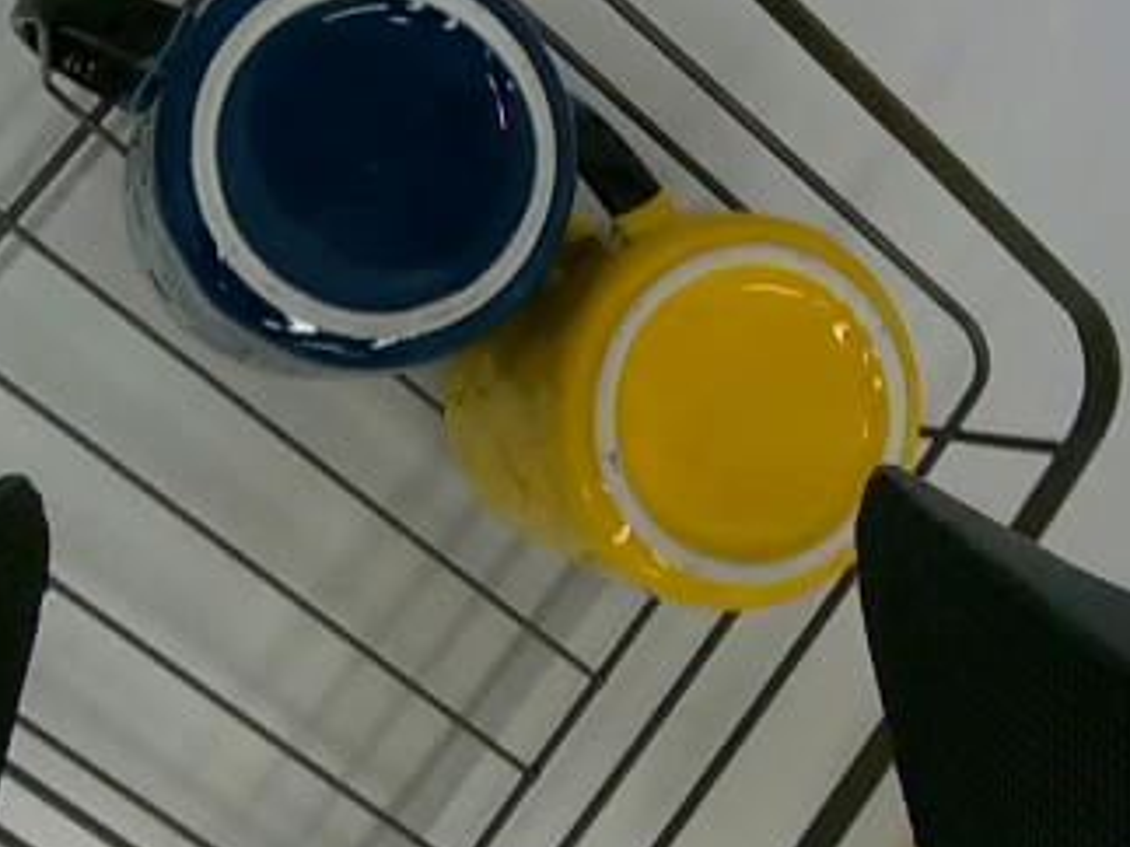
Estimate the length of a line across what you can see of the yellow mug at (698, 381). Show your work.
True size ≈ 8.1 cm
Edge pixels: (590, 566), (792, 222)
Apparent size = sqrt((792 - 590)^2 + (566 - 222)^2) = 399 px
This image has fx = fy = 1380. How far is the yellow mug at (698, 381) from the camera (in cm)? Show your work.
Depth = focal length * true size / apparent size = 1380 * 8.1 / 399 = 28.0 cm
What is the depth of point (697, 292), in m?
0.275
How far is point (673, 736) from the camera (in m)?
0.390
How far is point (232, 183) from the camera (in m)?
0.250
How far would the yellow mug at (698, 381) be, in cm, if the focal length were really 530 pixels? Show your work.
Depth = focal length * true size / apparent size = 530 * 8.1 / 399 = 10.8 cm
